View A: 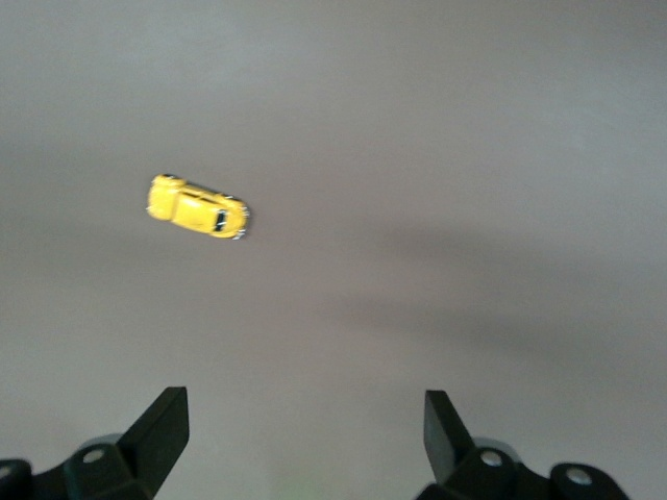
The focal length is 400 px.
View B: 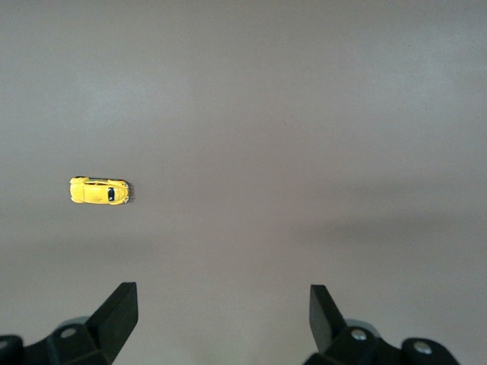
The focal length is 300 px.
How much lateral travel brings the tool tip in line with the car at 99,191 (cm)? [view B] Left 24.7 centimetres.
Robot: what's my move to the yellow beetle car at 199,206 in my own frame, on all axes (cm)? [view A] Left 13.1 centimetres, up 7.6 centimetres, forward 27.3 centimetres.
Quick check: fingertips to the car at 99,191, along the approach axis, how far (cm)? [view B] About 36.6 centimetres.
